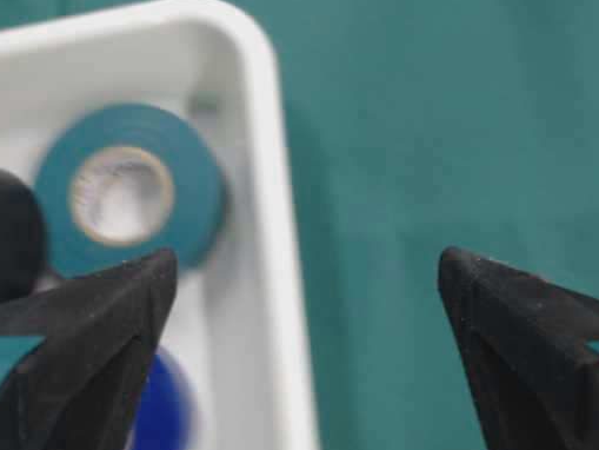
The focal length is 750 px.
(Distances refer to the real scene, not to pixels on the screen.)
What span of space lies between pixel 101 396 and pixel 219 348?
0.464 feet

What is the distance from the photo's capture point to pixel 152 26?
260 millimetres

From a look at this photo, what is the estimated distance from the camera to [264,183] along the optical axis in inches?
9.48

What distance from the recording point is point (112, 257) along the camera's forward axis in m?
0.267

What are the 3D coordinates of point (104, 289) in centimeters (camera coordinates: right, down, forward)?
(-3.4, 1.1, 13.0)

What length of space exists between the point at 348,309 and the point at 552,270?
7.3 centimetres

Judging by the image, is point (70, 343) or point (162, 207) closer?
point (70, 343)

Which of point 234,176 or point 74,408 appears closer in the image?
point 74,408

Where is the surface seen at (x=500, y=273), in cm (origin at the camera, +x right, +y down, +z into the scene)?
(3.7, 0.9, 13.9)

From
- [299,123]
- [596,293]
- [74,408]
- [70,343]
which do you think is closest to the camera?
[70,343]

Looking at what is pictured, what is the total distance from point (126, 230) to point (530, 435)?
0.602ft

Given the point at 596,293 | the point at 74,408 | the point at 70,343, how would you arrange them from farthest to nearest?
the point at 596,293 → the point at 74,408 → the point at 70,343

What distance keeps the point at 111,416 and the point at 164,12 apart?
167 mm

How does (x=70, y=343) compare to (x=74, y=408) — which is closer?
(x=70, y=343)

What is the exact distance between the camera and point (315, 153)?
286 mm

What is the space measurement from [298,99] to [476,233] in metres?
0.085

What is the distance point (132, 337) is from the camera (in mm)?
142

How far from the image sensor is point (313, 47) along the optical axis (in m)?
0.295

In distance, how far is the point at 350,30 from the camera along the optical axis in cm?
29.4

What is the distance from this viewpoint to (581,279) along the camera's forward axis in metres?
0.265

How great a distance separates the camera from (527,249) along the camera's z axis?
269mm

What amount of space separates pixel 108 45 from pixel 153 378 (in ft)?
0.388

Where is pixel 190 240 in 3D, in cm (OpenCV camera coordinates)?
(-3.9, 0.6, 26.5)
